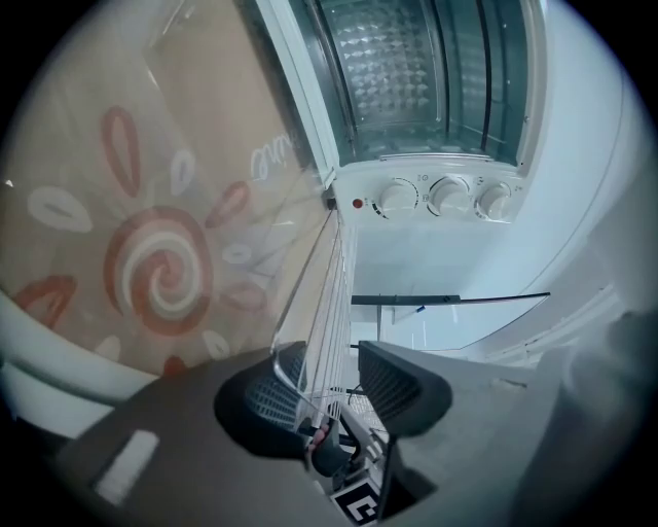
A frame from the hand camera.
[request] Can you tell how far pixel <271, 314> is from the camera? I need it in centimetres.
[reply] Pixel <271, 314> sits about 9 centimetres away.
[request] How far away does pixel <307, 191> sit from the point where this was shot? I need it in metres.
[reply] Around 0.15 metres.
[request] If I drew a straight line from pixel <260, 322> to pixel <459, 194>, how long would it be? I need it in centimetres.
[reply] approx 20 centimetres
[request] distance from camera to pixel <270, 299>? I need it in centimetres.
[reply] That's 10 centimetres.
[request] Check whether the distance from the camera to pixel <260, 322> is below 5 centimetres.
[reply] no
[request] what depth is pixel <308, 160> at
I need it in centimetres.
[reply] Close to 15 centimetres.
